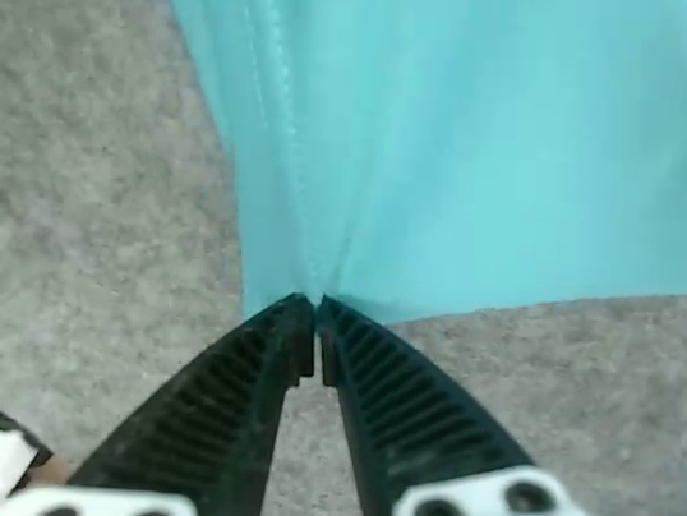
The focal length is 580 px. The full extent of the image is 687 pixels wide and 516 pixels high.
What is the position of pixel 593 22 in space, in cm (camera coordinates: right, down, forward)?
(4.3, -4.0, 9.8)

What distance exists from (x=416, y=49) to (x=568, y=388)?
3.51 inches

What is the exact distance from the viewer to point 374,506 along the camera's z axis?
8.4 centimetres

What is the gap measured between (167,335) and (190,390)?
0.163 feet

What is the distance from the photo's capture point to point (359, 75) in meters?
0.104

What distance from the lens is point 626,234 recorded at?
0.117 meters

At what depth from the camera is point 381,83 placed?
105mm

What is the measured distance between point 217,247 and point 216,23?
0.048 metres

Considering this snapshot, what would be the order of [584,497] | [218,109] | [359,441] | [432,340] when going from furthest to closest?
[584,497] > [432,340] > [218,109] > [359,441]

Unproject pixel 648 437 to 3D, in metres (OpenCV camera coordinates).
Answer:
(0.076, 0.045, 0.147)

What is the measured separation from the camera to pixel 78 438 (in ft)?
0.550

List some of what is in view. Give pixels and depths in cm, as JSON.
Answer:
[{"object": "teal shirt", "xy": [480, 104], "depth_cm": 10.6}]

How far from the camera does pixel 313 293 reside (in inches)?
5.06

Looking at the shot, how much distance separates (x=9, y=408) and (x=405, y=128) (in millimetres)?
134

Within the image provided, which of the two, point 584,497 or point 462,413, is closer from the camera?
point 462,413

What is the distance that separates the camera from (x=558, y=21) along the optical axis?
98mm

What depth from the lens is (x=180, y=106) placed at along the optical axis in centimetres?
11.2

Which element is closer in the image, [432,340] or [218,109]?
[218,109]
